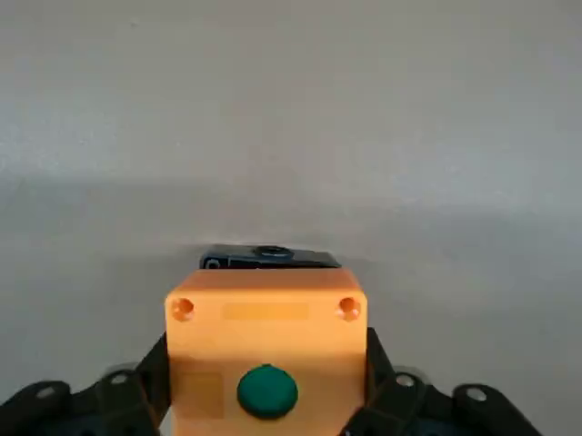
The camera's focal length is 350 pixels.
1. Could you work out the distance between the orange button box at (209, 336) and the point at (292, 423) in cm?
4.4 cm.
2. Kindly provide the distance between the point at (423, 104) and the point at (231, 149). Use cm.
11.0 cm.
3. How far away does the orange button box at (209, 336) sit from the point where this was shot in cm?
12.3 cm.
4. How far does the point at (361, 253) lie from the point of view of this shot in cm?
20.1 cm.
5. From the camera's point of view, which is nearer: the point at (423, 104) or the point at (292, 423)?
The point at (292, 423).
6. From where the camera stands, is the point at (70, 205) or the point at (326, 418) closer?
The point at (326, 418).
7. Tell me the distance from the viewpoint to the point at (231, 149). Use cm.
19.3 cm.
